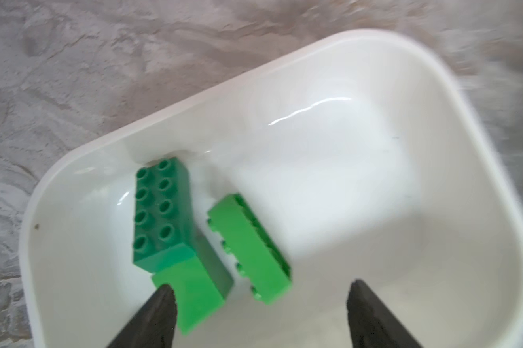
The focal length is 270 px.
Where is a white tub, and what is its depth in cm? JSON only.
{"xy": [340, 169], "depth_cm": 19.5}
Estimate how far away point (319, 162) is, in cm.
19.7
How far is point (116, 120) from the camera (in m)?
0.218
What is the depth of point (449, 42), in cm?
20.4
